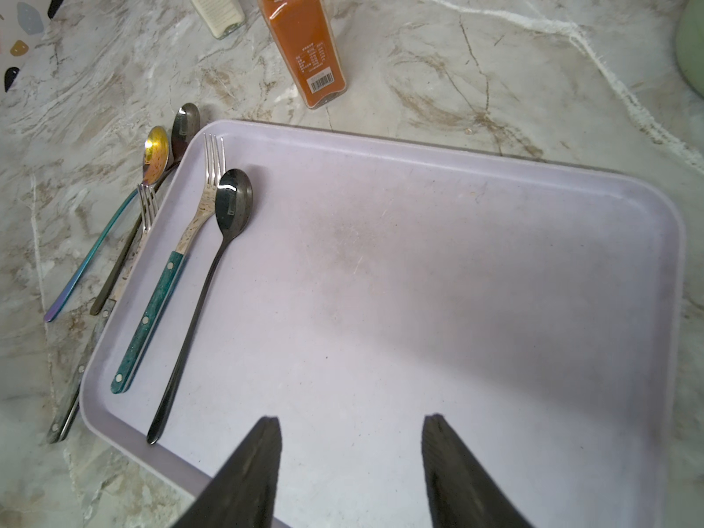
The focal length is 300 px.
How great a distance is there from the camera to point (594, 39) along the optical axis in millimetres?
229

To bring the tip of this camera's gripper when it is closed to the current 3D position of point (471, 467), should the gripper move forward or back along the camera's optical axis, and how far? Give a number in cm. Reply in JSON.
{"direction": "back", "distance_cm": 2.4}

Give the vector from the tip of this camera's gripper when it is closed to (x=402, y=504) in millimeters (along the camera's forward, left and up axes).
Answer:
(82, -30, -84)

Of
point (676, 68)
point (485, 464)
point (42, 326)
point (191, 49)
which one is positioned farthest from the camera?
point (191, 49)

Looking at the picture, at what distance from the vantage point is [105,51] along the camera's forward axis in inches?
15.32

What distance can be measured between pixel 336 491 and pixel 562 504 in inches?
5.02

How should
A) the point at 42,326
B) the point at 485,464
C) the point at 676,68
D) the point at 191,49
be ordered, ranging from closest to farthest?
the point at 485,464
the point at 676,68
the point at 42,326
the point at 191,49

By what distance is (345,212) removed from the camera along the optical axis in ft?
0.78

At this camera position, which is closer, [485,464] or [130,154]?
[485,464]

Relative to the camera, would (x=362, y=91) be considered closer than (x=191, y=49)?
Yes

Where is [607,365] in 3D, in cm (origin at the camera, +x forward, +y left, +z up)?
(17.1, -14.8, -5.5)

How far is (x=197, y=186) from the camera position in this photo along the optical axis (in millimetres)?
284

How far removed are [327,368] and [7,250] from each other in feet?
1.30

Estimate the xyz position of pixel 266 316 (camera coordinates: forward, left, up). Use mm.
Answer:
(231, 67, -38)

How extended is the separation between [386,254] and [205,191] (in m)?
0.18

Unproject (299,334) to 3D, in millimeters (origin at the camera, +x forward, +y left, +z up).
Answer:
(221, 39, -49)

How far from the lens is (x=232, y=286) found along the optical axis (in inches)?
9.66

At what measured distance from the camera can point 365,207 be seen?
9.24 inches

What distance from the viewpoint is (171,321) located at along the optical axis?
0.823 ft

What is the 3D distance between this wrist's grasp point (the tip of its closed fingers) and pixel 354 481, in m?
0.12

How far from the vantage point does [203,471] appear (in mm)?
212

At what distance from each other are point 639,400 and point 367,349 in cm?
15.5

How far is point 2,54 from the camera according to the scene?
44.6cm

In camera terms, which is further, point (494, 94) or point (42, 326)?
point (42, 326)

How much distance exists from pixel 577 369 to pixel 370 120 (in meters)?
0.23

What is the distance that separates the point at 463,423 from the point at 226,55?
40.0 centimetres

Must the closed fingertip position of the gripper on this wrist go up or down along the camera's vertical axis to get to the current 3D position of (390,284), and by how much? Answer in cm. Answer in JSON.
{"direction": "up", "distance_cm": 3.7}
